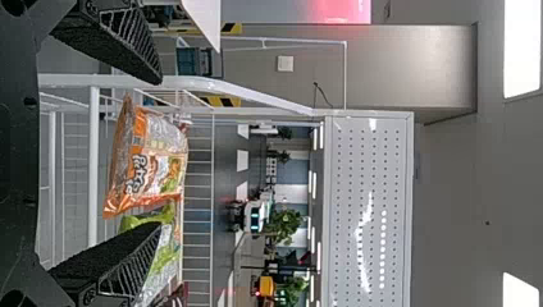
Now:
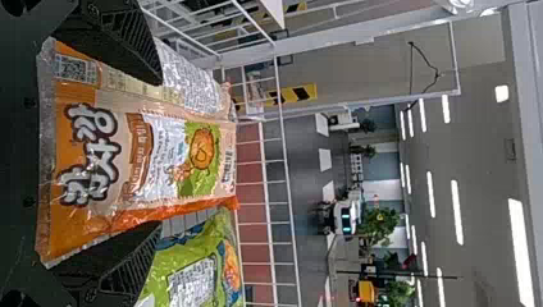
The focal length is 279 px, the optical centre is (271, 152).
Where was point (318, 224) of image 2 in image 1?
[228, 221]
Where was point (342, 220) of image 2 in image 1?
[251, 219]
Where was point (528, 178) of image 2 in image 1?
[324, 195]
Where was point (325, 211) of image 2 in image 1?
[237, 210]
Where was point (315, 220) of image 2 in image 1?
[226, 217]
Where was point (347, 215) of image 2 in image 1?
[256, 214]
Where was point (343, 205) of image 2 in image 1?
[254, 205]
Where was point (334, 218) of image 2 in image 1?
[244, 216]
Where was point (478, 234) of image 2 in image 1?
hidden
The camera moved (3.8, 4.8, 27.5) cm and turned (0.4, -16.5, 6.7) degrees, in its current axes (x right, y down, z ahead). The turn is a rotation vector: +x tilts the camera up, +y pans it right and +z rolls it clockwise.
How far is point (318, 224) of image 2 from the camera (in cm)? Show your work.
Same point in image 1: (228, 221)
Lens distortion: small
Corrected for the turn = (228, 221) rotated by (-0.4, 16.5, -6.7) degrees = (317, 223)
Parallax in x = 317 − 318 = -1 px, too small to triangulate
Depth by eye ≈ 604.3 cm
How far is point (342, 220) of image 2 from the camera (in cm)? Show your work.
Same point in image 1: (251, 219)
Lens distortion: small
Corrected for the turn = (251, 219) rotated by (-0.4, 16.5, -6.7) degrees = (341, 220)
Parallax in x = 341 − 342 = -1 px, too small to triangulate
Depth by eye ≈ 559.8 cm
